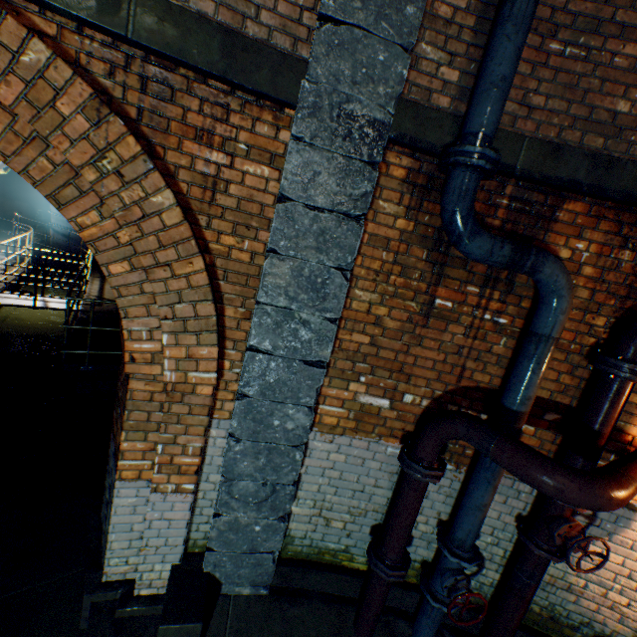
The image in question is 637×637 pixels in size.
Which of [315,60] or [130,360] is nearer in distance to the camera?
[315,60]

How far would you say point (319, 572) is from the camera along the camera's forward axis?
3.19 meters

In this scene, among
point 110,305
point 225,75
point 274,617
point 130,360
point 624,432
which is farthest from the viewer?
point 110,305

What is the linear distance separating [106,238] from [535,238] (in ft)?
10.8

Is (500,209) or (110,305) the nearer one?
(500,209)

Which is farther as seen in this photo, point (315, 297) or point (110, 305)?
point (110, 305)

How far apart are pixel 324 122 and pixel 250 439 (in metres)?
2.48

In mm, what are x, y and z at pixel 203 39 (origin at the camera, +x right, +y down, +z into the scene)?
(-715, -1737, 1981)

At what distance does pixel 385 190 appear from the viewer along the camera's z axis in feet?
8.31

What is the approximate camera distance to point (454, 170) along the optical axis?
7.03ft

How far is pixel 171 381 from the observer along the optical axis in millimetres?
2461

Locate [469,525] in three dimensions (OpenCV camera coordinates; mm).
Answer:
(1301, 1782, 2748)

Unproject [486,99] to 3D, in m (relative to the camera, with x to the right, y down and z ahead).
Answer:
(1.07, -1.40, 2.03)

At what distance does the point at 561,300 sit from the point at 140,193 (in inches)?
119

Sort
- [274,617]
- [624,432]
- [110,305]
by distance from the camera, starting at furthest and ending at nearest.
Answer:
[110,305], [274,617], [624,432]

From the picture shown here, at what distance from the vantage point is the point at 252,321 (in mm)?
2430

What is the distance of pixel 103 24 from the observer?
5.96 ft

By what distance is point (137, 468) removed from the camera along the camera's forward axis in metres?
2.75

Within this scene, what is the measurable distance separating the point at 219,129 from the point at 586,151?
8.87 ft

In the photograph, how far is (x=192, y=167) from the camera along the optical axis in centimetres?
224

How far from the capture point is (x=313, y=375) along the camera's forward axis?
262 centimetres

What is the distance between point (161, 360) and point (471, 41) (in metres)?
3.36

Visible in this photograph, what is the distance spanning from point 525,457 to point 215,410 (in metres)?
2.31
